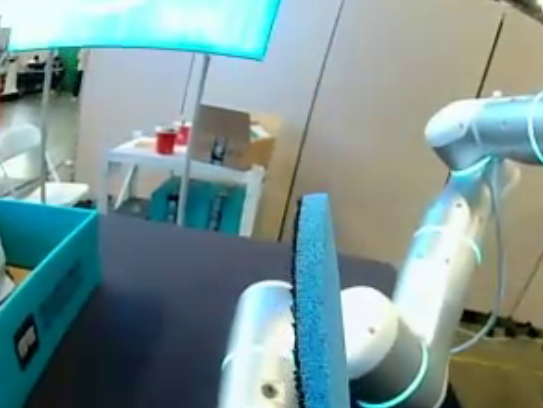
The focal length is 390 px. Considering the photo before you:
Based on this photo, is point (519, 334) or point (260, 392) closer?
point (260, 392)

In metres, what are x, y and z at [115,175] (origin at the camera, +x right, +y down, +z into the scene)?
(-0.907, -0.204, 2.172)

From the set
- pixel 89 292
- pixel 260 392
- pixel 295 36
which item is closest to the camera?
pixel 260 392

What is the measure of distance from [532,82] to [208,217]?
1.833 m

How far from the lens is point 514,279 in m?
2.082

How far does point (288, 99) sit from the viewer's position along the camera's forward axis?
208.0 cm

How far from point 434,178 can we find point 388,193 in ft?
0.882

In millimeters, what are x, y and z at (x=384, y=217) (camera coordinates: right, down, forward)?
(626, 68, 2129)

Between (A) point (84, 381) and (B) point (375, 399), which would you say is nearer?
(B) point (375, 399)

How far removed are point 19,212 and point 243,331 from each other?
51.6 centimetres

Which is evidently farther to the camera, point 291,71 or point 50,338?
point 291,71

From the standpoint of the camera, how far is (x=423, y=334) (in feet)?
1.269

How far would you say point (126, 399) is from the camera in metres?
0.442

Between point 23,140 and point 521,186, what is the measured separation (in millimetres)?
2758

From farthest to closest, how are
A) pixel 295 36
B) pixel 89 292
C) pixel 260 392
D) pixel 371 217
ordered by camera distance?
1. pixel 371 217
2. pixel 295 36
3. pixel 89 292
4. pixel 260 392

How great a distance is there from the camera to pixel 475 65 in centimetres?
176.5

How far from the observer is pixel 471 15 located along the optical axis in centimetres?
169.3

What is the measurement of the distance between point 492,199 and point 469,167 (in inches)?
2.33

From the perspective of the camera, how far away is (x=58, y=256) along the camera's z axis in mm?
496

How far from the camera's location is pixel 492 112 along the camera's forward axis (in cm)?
46.6

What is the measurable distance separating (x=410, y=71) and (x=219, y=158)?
1.049 metres

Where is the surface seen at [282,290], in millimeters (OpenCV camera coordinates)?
(13, 101, 456)

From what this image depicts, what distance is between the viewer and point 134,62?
217.0 centimetres
